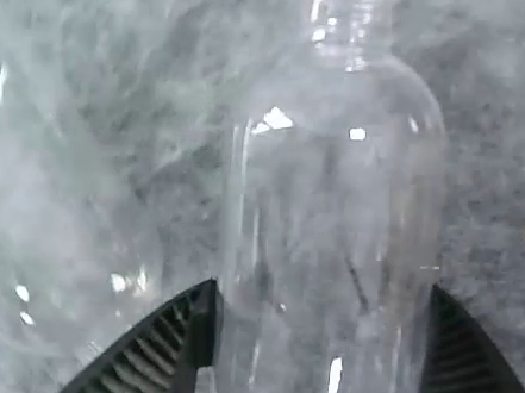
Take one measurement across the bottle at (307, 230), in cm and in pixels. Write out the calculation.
Physical size ≈ 5.1 cm
Edge pixels: (224, 224), (437, 240)
Size in the image = √((437 − 224)² + (240 − 224)²) = 214 px
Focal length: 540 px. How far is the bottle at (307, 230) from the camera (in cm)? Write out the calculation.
Depth = focal length × physical size / size in the image = 540 × 5.1 / 214 = 12.9 cm
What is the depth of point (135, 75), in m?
0.143
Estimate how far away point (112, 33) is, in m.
0.146
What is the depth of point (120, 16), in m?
0.145
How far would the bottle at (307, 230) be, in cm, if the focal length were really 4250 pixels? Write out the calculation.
Depth = focal length × physical size / size in the image = 4250 × 5.1 / 214 = 101.3 cm
